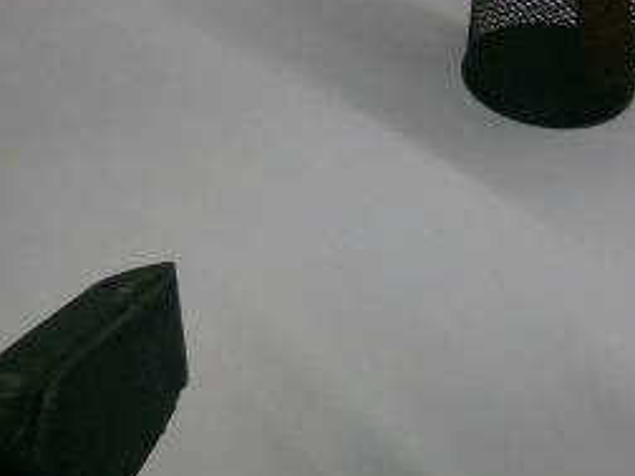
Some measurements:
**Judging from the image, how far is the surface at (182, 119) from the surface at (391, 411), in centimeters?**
16.5 centimeters

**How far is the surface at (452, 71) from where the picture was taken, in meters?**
0.266 meters

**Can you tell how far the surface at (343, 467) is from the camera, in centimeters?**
14.8 centimeters

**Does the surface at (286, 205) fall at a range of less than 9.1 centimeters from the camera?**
no

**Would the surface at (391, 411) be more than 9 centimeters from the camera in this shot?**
yes

